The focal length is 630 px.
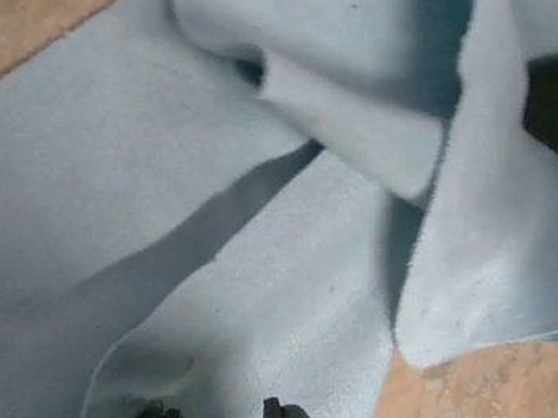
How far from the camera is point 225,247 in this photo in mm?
95

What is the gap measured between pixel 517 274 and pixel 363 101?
0.204ft

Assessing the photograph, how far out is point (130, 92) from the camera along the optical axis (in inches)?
3.26

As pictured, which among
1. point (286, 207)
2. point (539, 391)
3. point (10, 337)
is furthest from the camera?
point (539, 391)

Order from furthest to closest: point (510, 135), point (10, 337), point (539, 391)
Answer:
point (539, 391), point (510, 135), point (10, 337)

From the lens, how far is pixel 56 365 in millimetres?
83

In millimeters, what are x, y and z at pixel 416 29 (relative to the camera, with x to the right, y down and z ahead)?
(23, -30, 109)

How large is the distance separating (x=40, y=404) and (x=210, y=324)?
0.089 feet

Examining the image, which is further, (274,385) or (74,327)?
(274,385)

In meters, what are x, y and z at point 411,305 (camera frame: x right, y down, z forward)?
(0.025, 0.018, 0.122)

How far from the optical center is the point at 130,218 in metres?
0.086

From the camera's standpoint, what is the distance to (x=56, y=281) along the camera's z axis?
0.265 feet

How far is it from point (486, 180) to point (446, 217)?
1.1 cm

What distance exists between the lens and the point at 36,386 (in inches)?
3.20

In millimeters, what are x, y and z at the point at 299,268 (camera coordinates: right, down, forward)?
(3, 10, 104)

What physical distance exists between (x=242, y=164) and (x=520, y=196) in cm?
6.5

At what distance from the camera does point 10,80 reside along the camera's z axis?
0.073 metres

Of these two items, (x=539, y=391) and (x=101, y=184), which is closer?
(x=101, y=184)

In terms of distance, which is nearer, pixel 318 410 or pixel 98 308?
pixel 98 308

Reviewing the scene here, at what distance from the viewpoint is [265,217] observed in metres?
0.098

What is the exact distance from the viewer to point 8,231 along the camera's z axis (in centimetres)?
7.6

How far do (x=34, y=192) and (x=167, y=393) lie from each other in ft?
0.122

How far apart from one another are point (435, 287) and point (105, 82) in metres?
0.077
